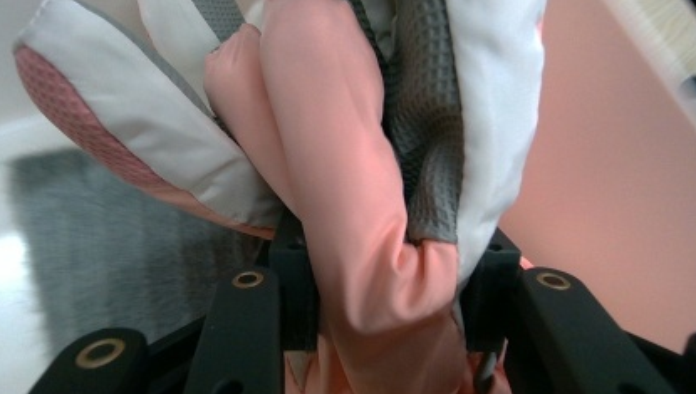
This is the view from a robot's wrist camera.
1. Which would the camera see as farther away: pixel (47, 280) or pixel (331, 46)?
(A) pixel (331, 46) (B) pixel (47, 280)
B
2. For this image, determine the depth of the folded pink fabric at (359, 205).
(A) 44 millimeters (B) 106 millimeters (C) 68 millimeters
C
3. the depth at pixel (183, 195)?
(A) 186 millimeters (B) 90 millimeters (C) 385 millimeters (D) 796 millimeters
B
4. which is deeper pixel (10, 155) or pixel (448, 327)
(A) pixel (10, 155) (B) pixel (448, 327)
A
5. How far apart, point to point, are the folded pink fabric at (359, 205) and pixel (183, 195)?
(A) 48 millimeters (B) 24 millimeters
A
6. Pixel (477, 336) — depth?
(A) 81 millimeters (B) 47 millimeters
A
